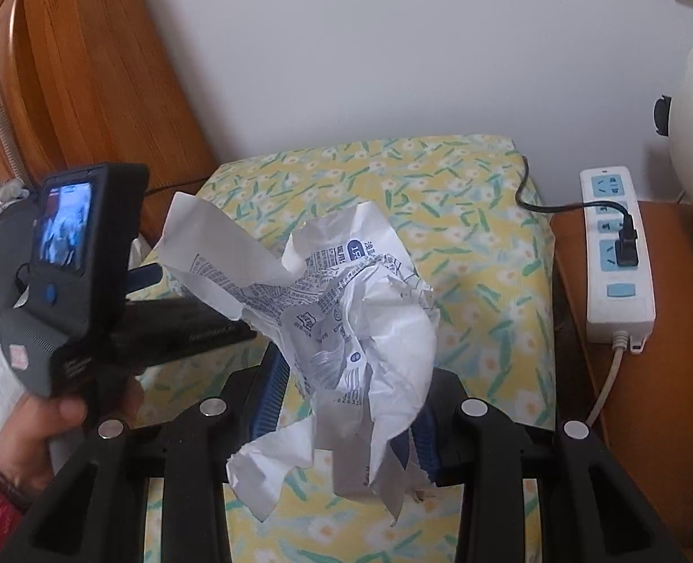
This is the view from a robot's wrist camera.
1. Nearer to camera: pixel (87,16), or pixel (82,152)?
pixel (87,16)
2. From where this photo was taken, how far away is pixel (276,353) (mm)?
103 mm
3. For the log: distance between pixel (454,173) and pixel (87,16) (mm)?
454 mm
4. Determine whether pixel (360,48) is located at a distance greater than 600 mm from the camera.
no
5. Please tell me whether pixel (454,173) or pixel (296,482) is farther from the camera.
pixel (454,173)
